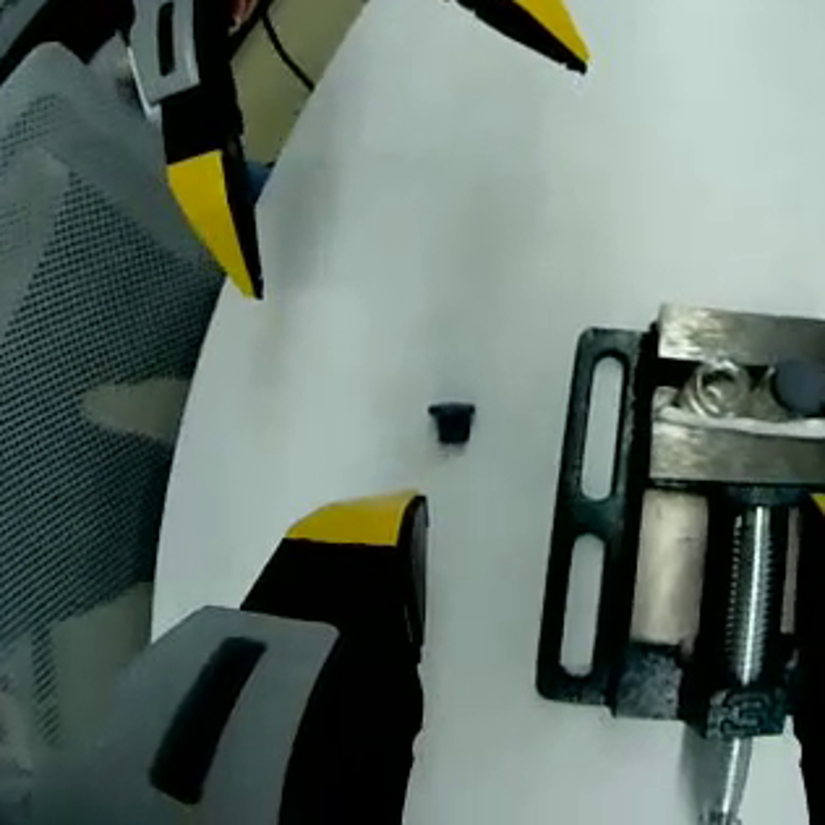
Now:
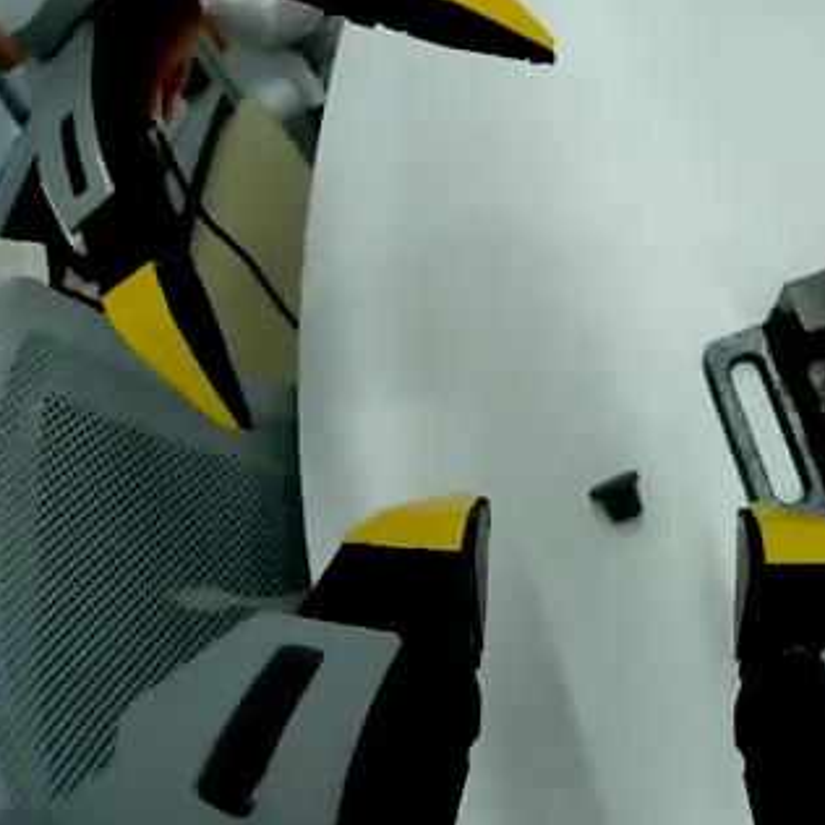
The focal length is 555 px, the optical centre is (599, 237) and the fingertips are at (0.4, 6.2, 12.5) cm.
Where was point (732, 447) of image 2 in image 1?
[567, 426]
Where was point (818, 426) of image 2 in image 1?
[640, 444]
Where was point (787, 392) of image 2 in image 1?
[633, 402]
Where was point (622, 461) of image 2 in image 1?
[471, 394]
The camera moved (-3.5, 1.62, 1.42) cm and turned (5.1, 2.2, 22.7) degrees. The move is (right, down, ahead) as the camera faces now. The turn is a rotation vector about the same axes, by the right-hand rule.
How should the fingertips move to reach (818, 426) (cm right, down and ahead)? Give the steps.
In image 1: (640, 444)
Lens distortion: too large to triangulate
Estimated depth: about 17.0 cm
Right of the camera: about 7.4 cm
Down from the camera: about 6.4 cm
Offset = (right, down, depth) - fingertips = (7.4, 6.4, 17.0) - (0.4, 6.2, 12.5) = (7.0, 0.2, 4.5) cm
Would closing now pinch that exact spot? no
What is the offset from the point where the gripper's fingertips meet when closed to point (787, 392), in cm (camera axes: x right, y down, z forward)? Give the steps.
In image 1: (633, 402)
Lens distortion: too large to triangulate
Estimated depth: about 19.1 cm
Right of the camera: about 6.9 cm
Down from the camera: about 5.7 cm
Offset = (right, down, depth) - fingertips = (6.9, 5.7, 19.1) - (0.4, 6.2, 12.5) = (6.5, -0.5, 6.6) cm
Would closing now pinch that exact spot? no
